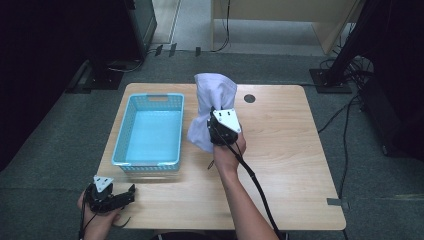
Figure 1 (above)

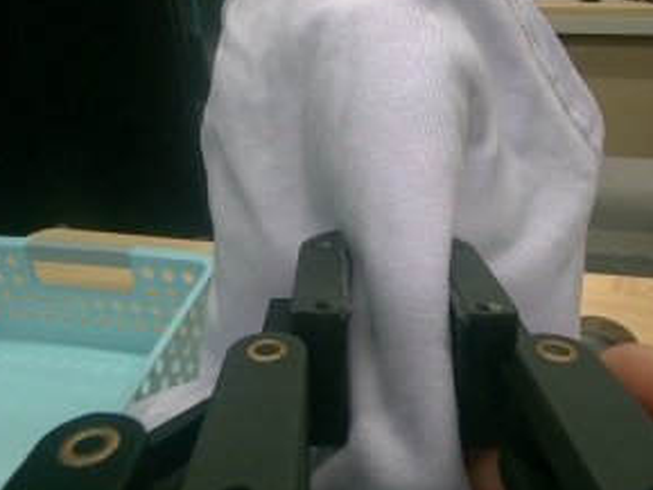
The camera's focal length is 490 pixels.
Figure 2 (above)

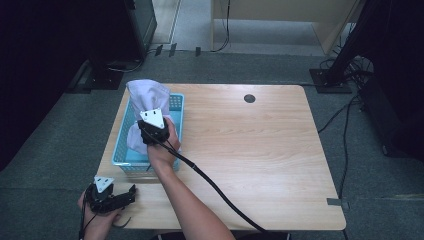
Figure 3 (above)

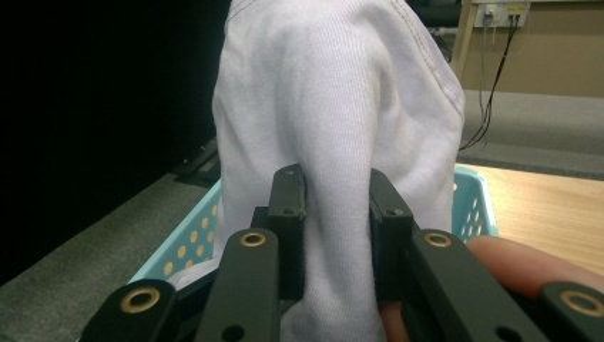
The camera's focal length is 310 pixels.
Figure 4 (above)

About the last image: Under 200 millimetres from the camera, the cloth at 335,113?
Yes
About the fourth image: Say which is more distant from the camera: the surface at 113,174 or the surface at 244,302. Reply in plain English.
It would be the surface at 113,174.
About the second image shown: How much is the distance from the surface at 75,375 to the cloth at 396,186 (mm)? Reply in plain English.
That's roughly 343 millimetres.
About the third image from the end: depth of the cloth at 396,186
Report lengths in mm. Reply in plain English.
About 91 millimetres from the camera.
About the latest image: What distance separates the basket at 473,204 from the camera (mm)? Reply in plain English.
I'd say 240 millimetres.
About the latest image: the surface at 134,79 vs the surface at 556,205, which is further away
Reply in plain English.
That's the surface at 134,79.
